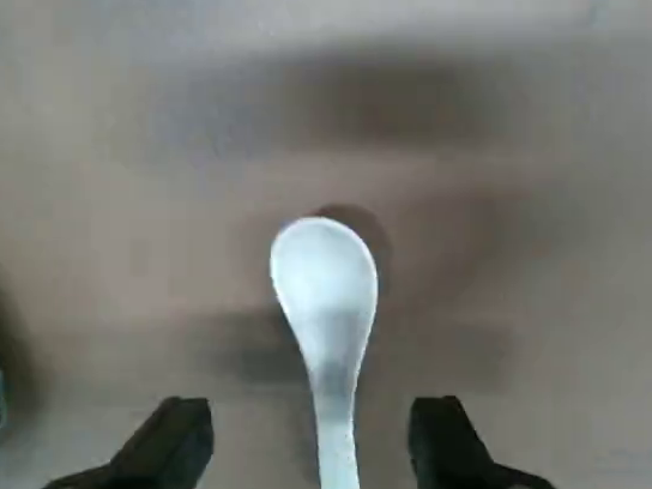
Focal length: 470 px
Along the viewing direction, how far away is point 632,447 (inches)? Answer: 7 in
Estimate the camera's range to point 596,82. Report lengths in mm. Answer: 135 mm
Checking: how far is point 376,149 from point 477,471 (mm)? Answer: 98 mm
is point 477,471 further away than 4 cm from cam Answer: Yes
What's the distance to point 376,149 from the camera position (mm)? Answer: 151 mm
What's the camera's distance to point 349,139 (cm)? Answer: 15 cm
